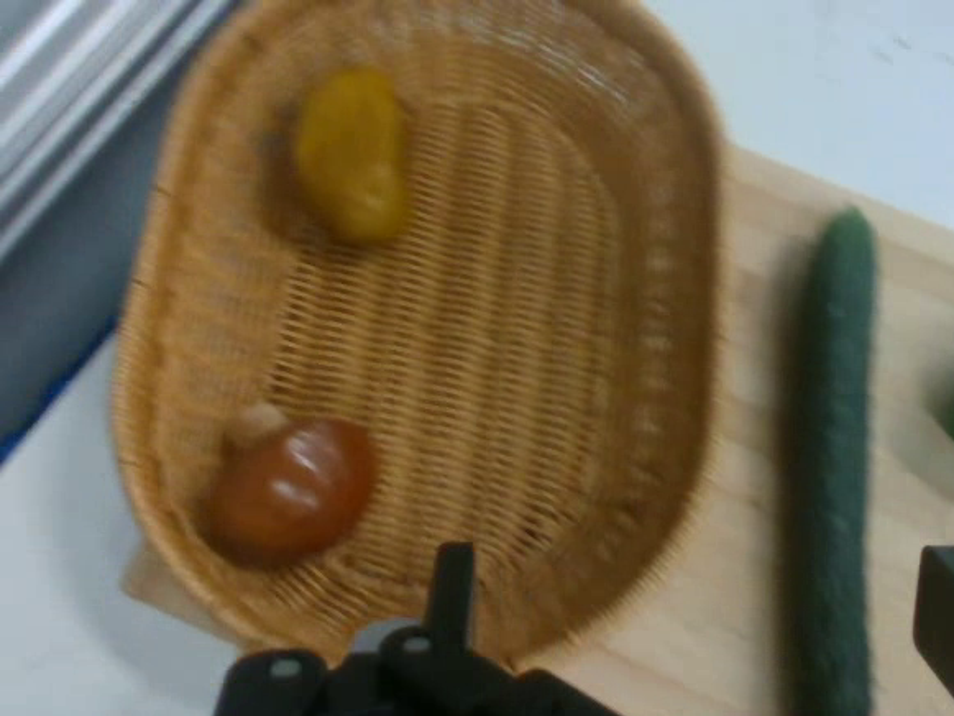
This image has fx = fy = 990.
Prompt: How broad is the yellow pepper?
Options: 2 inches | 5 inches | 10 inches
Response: 2 inches

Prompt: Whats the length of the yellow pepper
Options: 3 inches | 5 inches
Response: 3 inches

